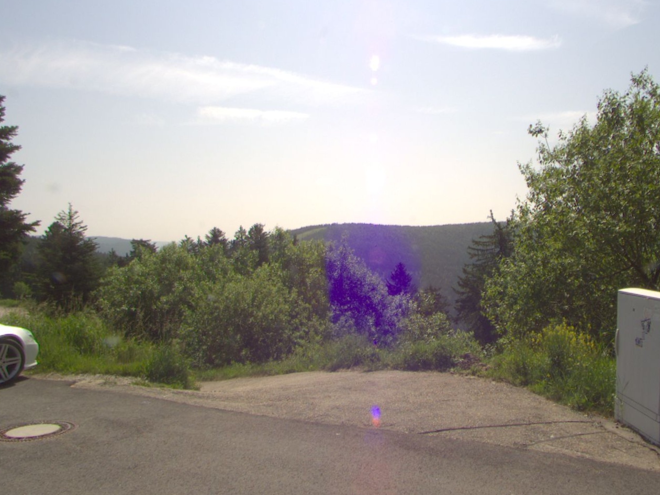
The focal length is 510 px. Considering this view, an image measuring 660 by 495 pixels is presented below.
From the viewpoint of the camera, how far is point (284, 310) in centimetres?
1534

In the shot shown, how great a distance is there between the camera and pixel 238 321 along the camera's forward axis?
1603 centimetres

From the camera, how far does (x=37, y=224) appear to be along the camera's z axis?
20.3 meters

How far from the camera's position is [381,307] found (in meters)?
19.2

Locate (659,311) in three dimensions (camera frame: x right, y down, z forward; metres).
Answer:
(3.02, 0.56, 4.47)

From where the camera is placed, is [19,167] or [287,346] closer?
[287,346]

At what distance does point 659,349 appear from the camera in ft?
14.5

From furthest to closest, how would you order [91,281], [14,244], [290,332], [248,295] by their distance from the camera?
[91,281] > [14,244] > [248,295] > [290,332]

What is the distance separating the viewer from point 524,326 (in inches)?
496

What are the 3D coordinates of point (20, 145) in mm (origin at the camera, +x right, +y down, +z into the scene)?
(-11128, -3507, 19642)

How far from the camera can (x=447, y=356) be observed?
8.32 metres

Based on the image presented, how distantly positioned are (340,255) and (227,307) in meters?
5.81

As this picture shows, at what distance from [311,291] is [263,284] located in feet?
6.04

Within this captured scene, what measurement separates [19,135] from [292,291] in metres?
11.2

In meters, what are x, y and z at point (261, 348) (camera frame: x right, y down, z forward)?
(-2.02, 2.93, 15.57)

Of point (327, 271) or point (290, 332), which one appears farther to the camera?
point (327, 271)

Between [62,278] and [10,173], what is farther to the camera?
[62,278]

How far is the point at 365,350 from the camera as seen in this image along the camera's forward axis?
939 centimetres

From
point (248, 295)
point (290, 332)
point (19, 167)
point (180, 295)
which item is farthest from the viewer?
point (180, 295)

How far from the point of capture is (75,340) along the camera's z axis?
9.78 meters

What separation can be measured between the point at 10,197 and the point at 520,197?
1733cm

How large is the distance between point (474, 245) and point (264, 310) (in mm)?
50245

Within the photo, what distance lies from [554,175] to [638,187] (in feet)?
8.85
